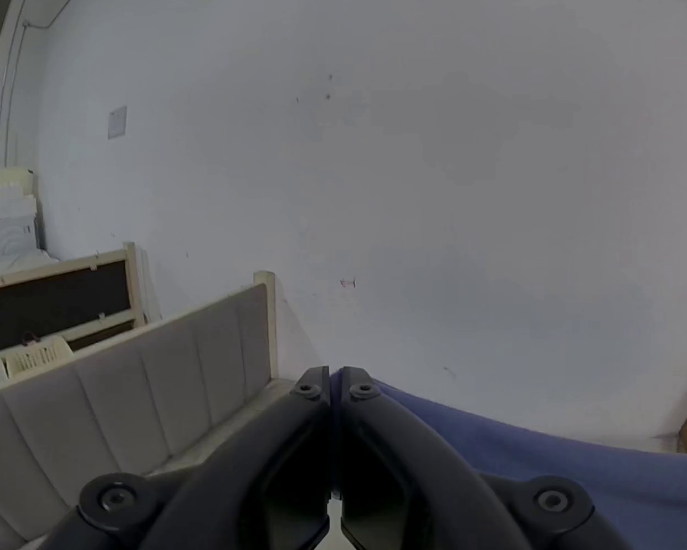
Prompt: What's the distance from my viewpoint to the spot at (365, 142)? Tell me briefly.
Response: The camera sees the spot at (365, 142) at a depth of 78 cm.

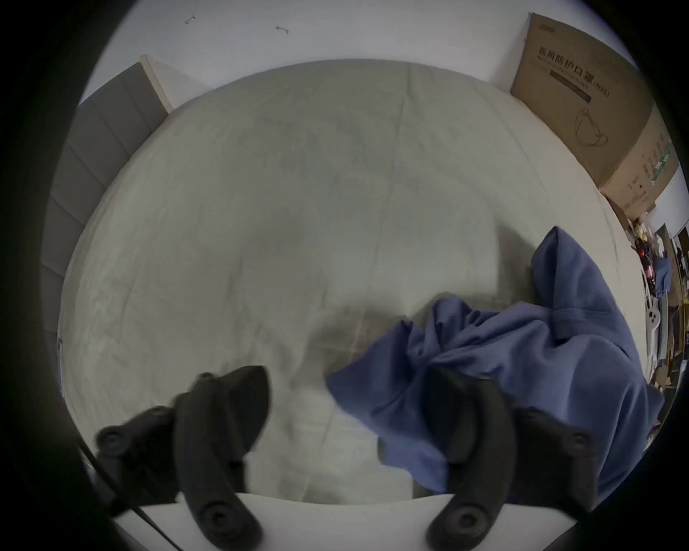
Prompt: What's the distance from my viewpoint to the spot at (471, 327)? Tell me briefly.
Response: The camera sees the spot at (471, 327) at a depth of 12 cm.

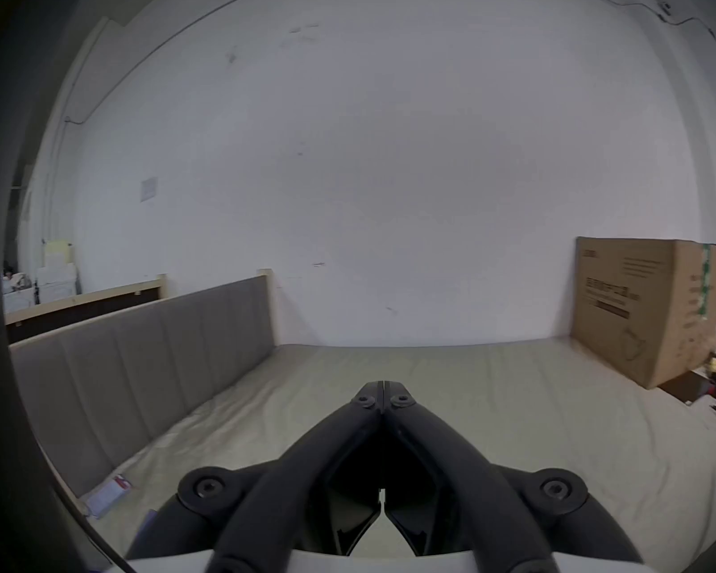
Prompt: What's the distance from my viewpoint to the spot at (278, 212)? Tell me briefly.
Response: The camera sees the spot at (278, 212) at a depth of 116 cm.

